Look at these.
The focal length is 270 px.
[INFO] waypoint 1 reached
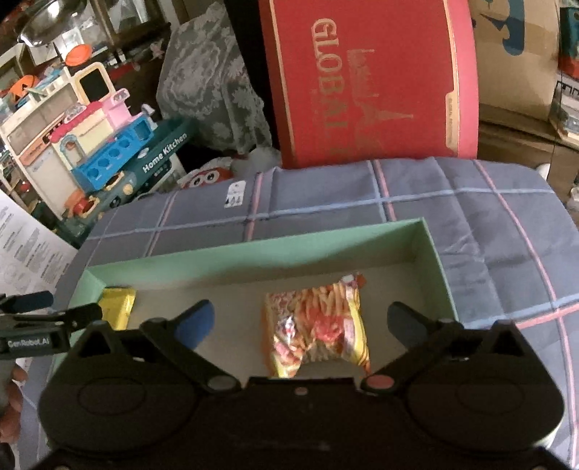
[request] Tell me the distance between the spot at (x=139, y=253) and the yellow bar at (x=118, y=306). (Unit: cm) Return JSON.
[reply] {"value_cm": 10.5}
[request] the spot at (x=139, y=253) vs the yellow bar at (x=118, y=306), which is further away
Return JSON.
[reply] {"value": "spot at (x=139, y=253)"}
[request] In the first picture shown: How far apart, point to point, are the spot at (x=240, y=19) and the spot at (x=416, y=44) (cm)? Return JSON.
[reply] {"value_cm": 44.6}
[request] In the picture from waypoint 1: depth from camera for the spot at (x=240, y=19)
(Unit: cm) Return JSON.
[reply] {"value_cm": 48.0}
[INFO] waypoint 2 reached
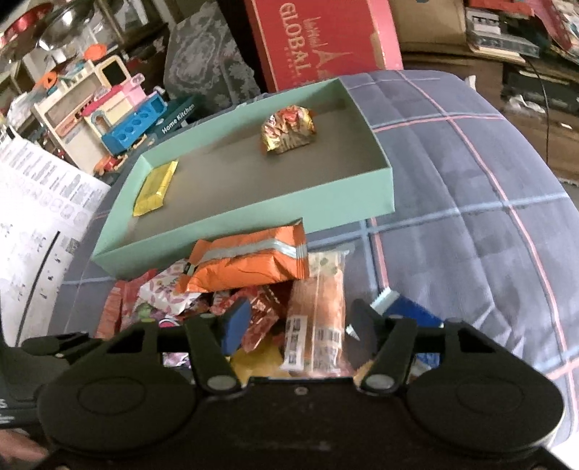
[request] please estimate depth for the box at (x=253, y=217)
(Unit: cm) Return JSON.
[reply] {"value_cm": 24.7}
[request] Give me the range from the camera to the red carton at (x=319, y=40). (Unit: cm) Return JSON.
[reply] {"value_cm": 49.9}
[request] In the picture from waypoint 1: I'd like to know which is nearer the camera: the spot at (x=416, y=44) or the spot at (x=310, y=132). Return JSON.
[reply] {"value": "spot at (x=416, y=44)"}
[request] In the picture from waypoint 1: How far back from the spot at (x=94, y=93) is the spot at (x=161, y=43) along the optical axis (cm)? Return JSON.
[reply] {"value_cm": 23.2}
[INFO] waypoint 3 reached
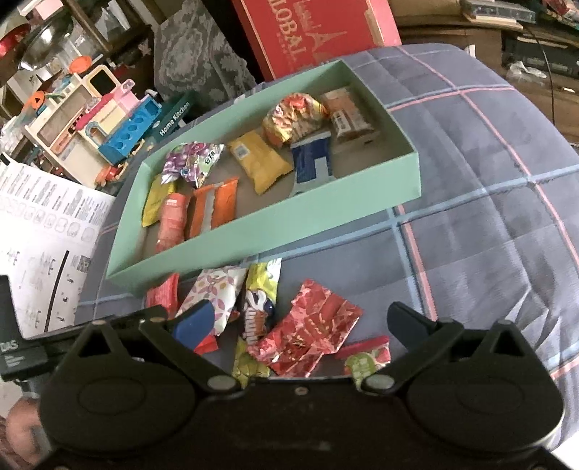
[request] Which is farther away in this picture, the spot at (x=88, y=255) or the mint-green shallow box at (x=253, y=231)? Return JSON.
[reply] {"value": "spot at (x=88, y=255)"}
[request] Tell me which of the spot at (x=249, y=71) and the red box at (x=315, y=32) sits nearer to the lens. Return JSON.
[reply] {"value": "red box at (x=315, y=32)"}
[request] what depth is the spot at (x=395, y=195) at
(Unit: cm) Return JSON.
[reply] {"value_cm": 22.9}
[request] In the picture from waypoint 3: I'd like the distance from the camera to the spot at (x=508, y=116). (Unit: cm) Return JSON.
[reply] {"value_cm": 23.7}
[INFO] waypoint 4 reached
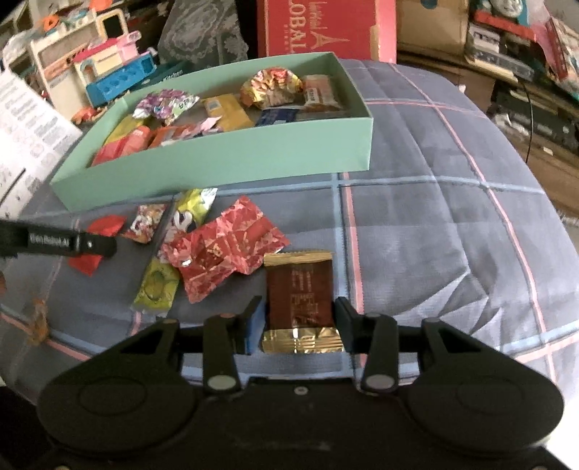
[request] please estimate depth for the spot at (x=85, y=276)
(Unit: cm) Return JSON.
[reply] {"value_cm": 20.2}
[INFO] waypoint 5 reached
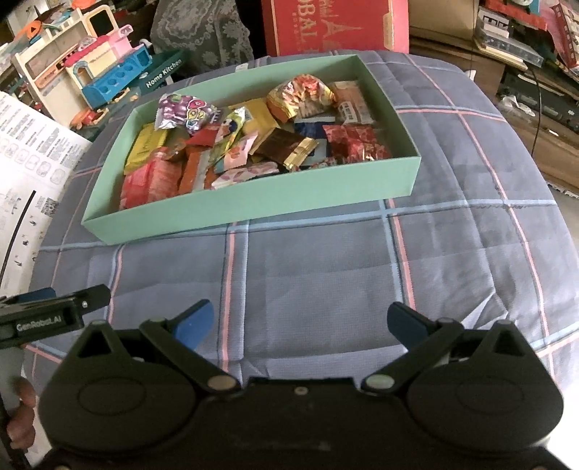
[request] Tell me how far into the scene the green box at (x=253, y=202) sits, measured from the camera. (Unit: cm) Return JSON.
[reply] {"value_cm": 25.3}
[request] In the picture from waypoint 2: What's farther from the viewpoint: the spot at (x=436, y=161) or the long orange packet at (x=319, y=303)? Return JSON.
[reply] {"value": "spot at (x=436, y=161)"}
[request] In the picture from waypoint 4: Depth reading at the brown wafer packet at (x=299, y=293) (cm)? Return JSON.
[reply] {"value_cm": 14.3}
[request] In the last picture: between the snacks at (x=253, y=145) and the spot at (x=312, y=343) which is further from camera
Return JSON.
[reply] {"value": "snacks at (x=253, y=145)"}
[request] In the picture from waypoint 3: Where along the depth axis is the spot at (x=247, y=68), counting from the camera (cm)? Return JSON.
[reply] {"value_cm": 80.4}
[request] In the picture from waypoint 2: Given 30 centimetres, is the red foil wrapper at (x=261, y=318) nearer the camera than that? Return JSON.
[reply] {"value": true}
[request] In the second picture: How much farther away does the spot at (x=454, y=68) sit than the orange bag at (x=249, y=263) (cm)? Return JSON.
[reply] {"value_cm": 28.8}
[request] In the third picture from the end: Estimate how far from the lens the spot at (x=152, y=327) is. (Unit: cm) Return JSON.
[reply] {"value_cm": 7.6}
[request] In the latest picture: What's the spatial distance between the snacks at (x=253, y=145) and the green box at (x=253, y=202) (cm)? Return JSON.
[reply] {"value_cm": 9.9}
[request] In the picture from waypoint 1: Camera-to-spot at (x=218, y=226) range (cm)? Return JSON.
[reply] {"value_cm": 33.3}
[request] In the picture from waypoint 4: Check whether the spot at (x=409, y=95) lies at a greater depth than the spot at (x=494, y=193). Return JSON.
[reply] {"value": true}
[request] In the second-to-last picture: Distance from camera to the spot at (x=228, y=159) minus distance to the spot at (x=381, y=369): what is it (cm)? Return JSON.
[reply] {"value_cm": 17.1}
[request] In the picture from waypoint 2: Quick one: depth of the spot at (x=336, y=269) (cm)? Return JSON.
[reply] {"value_cm": 20.8}
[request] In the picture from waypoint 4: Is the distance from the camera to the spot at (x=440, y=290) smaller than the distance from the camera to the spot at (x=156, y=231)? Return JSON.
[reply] {"value": true}
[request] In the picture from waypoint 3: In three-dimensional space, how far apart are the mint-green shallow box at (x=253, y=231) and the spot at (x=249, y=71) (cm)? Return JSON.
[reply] {"value_cm": 81.1}
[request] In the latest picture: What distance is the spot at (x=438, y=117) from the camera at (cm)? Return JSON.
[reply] {"value_cm": 32.0}
